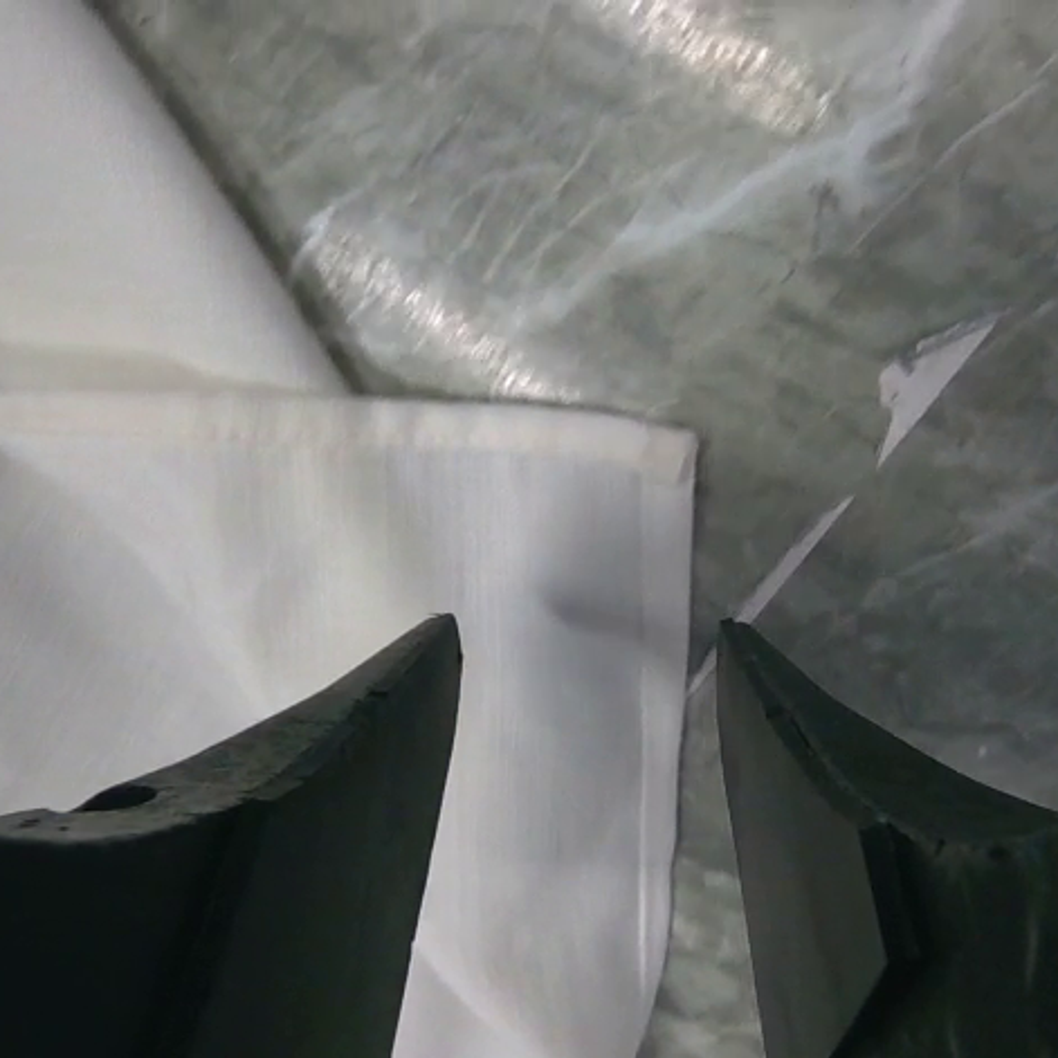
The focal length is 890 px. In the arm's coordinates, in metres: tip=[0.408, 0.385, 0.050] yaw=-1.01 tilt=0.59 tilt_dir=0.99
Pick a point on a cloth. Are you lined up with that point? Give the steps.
Cloth: pixel (151, 529)
Spot straight below the gripper: (626, 584)
Error right in the image ≈ -0.099 m
Error up in the image ≈ 0.006 m
Image right, in the arm's axes = (cos(yaw), sin(yaw)) = (cos(-1.01), sin(-1.01)) = (0.532, -0.847)
Image up, in the arm's axes = (-sin(yaw), cos(yaw)) = (0.847, 0.532)
Move = error right * image right + error up * image up = -0.099 * (0.532, -0.847) + 0.006 * (0.847, 0.532) = (-0.048, 0.087) m
Target = tip + move = (0.408, 0.385) + (-0.048, 0.087) = (0.360, 0.472) m
Length of the move = sqrt((-0.048)^2 + 0.087^2) = 0.099 m
Lined up (within 0.02 m)? 0.099 >= 0.02, so no
